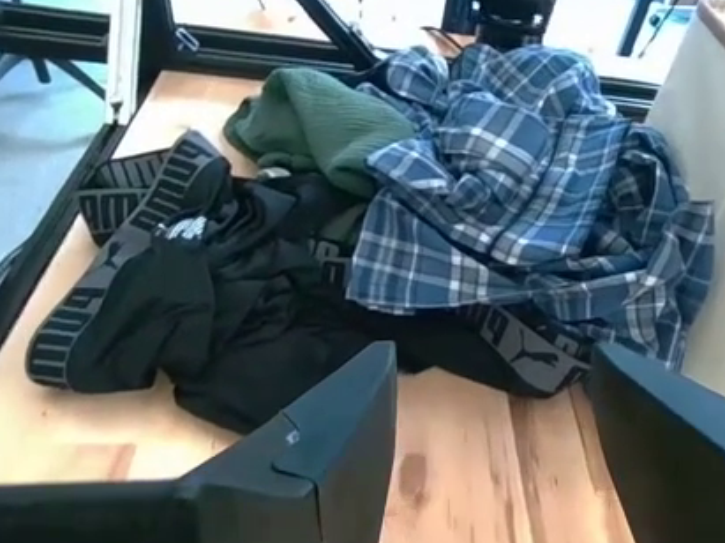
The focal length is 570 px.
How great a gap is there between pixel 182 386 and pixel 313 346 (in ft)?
0.252

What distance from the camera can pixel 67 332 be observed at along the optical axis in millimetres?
346

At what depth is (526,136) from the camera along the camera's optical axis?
35.1 centimetres

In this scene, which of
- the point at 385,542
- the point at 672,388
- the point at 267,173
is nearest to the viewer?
the point at 672,388

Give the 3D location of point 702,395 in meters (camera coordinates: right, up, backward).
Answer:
(0.048, -0.018, -0.075)

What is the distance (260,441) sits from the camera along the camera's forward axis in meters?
0.069

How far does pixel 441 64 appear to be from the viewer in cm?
47.8

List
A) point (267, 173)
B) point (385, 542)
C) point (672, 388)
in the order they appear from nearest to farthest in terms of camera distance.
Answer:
point (672, 388) → point (385, 542) → point (267, 173)

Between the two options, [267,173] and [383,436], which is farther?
[267,173]

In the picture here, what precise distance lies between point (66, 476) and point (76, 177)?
0.888ft

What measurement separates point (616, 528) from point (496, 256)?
17.7 cm

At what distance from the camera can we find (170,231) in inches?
13.99

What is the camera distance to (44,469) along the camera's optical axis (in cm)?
33.6

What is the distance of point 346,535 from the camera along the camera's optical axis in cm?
7.1

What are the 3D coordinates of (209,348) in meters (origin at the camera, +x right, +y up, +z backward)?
(-0.083, -0.042, -0.331)

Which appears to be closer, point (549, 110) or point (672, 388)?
point (672, 388)

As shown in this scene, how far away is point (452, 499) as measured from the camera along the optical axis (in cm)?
32.7

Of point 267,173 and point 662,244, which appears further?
point 267,173

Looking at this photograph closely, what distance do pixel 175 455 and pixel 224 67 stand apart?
45.4 centimetres

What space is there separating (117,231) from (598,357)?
0.367m

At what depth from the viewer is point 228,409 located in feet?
1.110

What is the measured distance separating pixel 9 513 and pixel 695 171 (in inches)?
16.35

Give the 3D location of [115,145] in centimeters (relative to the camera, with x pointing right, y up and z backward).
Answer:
(-21.9, 11.4, -55.2)
